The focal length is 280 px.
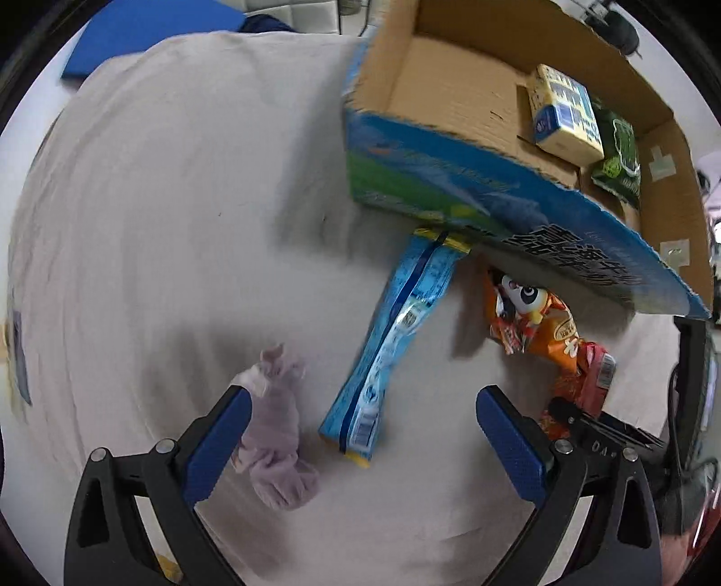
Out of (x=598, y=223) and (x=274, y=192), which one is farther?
(x=274, y=192)

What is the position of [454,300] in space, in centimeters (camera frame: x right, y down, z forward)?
(5.5, -0.1, 16.7)

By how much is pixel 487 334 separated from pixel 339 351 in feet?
0.31

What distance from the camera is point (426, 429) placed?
16.3 centimetres

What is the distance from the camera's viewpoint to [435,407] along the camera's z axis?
16.3 cm

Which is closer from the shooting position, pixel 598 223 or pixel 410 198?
pixel 598 223

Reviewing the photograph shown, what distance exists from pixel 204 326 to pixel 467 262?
0.590 ft

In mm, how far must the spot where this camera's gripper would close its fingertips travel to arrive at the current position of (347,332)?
41

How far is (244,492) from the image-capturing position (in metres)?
0.16

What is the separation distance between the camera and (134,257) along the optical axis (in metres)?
0.16

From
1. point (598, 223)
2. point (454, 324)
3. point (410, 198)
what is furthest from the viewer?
point (454, 324)

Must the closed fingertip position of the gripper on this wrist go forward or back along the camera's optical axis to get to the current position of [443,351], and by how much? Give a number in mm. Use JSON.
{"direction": "forward", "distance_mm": 34}

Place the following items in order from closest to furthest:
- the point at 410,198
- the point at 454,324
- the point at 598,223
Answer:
the point at 598,223 → the point at 410,198 → the point at 454,324

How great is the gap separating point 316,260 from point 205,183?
10.6 centimetres

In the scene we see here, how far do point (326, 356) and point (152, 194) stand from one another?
0.19 meters

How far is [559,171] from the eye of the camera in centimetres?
17.1

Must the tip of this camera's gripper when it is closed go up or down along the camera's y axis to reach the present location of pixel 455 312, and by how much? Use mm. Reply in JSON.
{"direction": "up", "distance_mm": 28}

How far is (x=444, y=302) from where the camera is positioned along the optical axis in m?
0.17

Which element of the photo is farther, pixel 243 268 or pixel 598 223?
pixel 243 268

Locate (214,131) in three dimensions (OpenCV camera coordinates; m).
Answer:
(-0.119, -0.134, 0.162)

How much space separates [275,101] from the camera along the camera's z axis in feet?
0.54

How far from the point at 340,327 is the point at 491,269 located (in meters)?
0.10

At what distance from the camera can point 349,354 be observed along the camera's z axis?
16.7 cm

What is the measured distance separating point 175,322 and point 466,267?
8.00 inches

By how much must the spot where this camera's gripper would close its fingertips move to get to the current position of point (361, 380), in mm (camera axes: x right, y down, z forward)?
(-3, 12, 31)

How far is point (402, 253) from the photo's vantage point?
17.0 cm

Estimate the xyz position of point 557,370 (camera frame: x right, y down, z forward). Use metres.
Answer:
(0.146, 0.052, 0.171)
